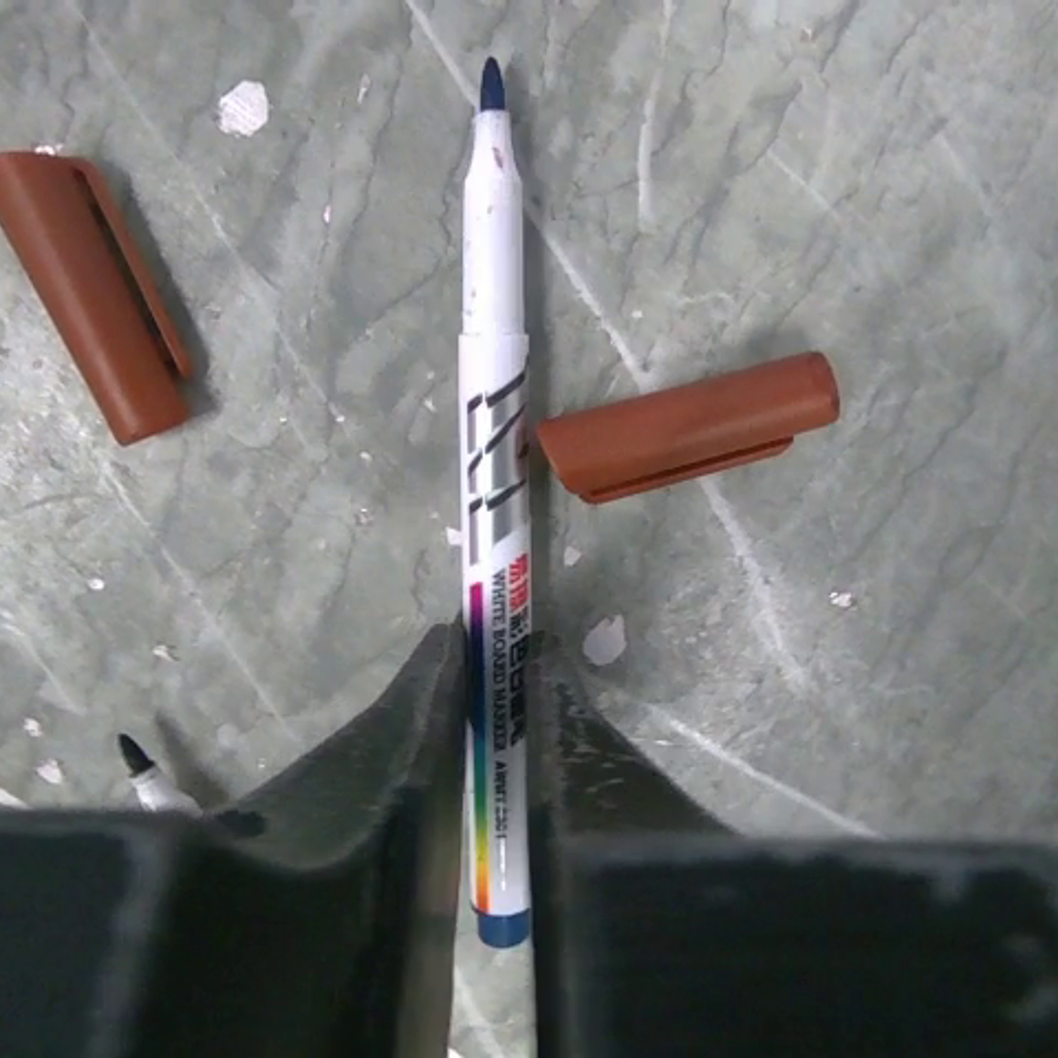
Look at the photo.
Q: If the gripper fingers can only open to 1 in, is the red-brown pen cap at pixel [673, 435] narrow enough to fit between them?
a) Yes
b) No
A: a)
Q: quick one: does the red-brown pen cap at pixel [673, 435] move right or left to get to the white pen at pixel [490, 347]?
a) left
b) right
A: a)
